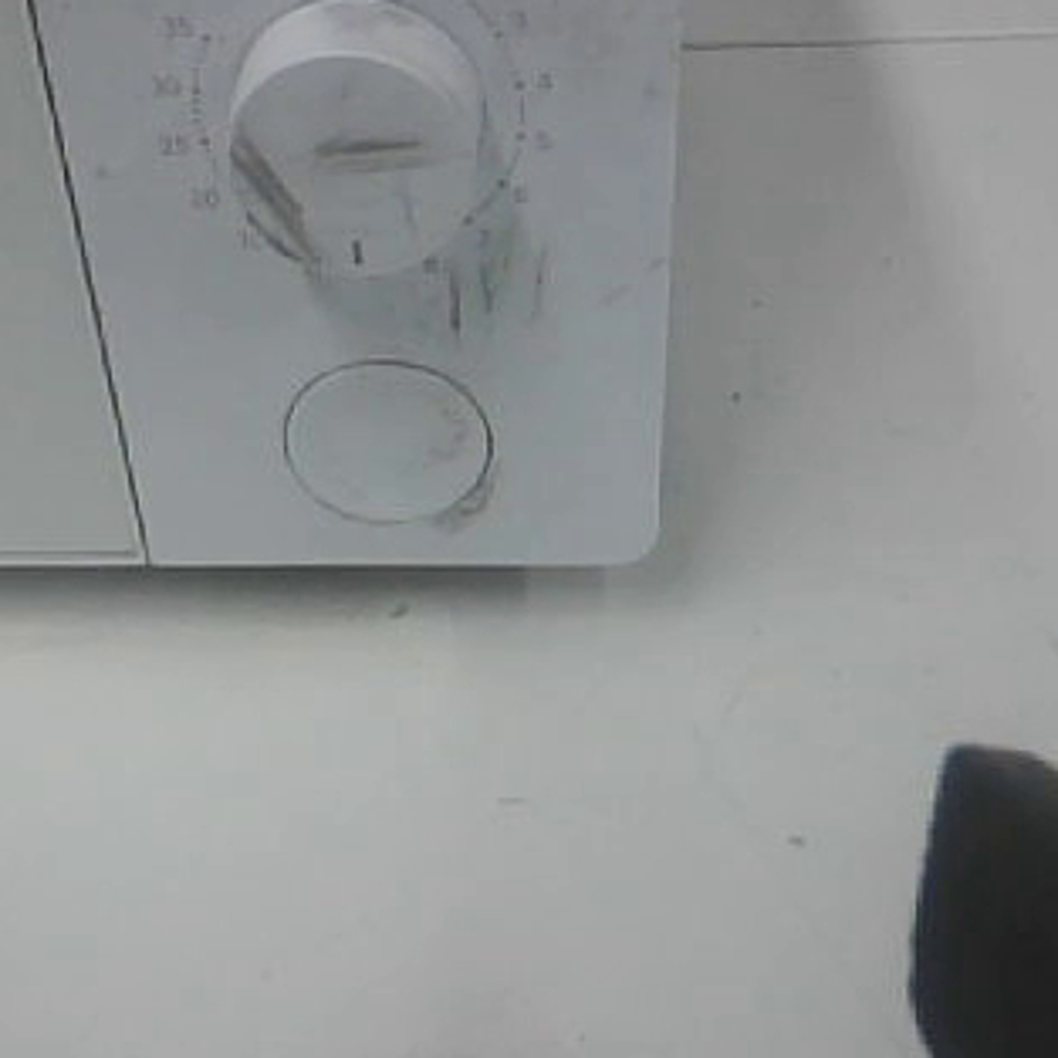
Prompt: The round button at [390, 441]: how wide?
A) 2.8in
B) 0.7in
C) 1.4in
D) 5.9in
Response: C

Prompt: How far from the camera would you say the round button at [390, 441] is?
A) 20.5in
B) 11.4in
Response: B

